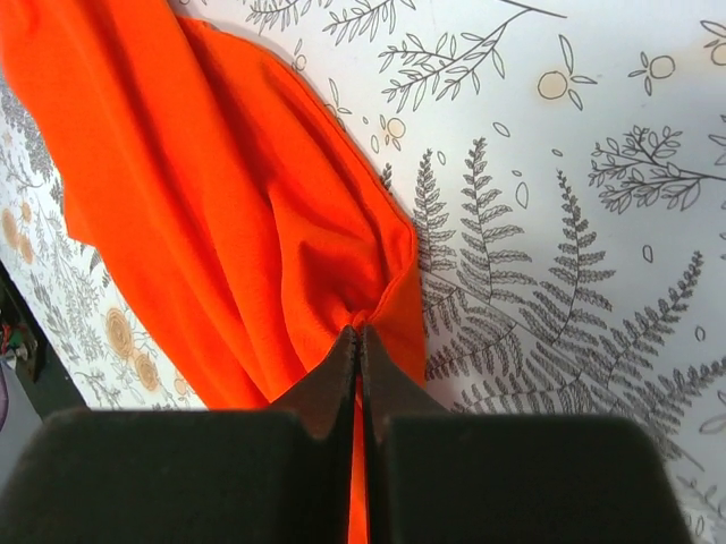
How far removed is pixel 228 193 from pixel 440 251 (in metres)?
0.094

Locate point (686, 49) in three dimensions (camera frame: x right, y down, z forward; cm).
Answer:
(8.3, -5.9, 11.3)

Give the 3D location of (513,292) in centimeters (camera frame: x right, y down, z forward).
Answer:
(5.1, 0.5, 15.1)

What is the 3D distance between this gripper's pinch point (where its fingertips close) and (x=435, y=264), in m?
0.041

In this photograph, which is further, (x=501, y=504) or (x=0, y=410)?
(x=0, y=410)

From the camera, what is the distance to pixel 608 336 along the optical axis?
0.136 meters

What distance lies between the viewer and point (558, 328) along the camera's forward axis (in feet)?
0.474

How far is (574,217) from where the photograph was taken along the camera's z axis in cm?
13.6

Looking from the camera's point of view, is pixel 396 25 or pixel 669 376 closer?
pixel 669 376

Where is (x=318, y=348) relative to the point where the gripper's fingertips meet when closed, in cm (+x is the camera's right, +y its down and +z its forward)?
(-1.5, 0.8, 1.7)

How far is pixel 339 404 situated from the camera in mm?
83

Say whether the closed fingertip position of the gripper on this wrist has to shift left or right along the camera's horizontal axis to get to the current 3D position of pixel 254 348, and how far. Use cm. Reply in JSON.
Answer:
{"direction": "left", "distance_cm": 4.5}

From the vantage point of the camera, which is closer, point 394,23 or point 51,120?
point 394,23

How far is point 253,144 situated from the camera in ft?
0.634

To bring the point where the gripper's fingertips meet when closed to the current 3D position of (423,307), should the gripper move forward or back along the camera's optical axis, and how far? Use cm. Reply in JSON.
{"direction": "forward", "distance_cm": 2.4}

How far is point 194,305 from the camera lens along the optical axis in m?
0.238

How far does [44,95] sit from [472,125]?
0.904 ft

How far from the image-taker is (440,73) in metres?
0.152

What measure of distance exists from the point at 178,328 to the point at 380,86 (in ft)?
0.550

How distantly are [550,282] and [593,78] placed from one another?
2.42 inches

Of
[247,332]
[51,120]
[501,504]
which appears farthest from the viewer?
[51,120]

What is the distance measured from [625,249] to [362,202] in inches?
3.63

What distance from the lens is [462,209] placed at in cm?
15.7

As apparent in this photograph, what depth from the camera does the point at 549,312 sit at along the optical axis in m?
0.145

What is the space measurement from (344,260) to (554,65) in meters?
0.094

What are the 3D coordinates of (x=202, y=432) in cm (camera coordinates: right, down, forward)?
(-1.2, 1.2, 3.3)

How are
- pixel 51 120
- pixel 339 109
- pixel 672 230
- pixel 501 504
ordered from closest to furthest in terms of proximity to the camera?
pixel 501 504 → pixel 672 230 → pixel 339 109 → pixel 51 120
